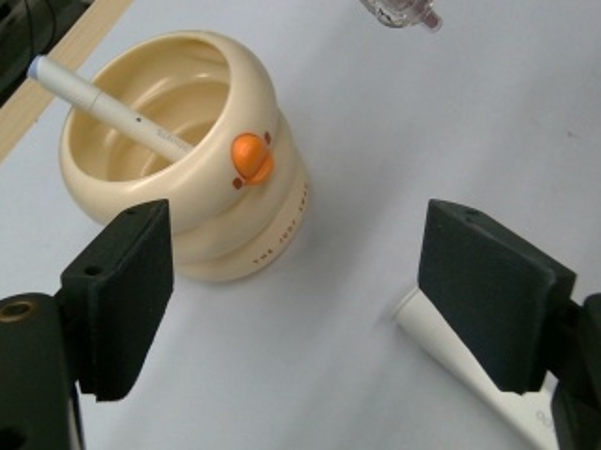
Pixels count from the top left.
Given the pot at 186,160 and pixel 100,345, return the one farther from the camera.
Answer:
the pot at 186,160
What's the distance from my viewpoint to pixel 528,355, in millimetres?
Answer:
77 mm
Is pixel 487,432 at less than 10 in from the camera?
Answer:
yes
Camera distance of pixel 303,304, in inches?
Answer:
8.6 in
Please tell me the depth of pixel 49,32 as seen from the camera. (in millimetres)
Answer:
1541 mm
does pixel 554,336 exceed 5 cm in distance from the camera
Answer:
yes
